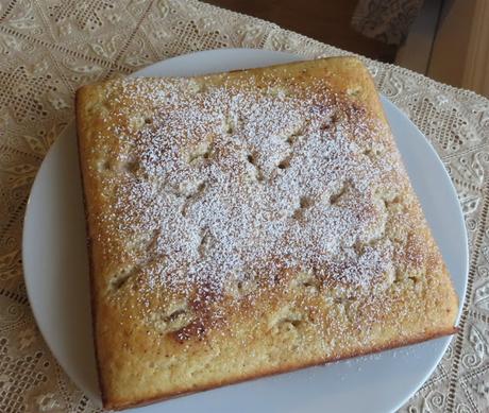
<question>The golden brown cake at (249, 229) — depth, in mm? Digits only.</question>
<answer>561</answer>
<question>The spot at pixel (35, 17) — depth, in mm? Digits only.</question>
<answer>708</answer>
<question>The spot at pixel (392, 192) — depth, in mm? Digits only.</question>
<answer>584</answer>
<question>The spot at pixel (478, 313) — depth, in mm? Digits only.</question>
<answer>621</answer>
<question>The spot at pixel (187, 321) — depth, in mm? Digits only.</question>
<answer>534</answer>
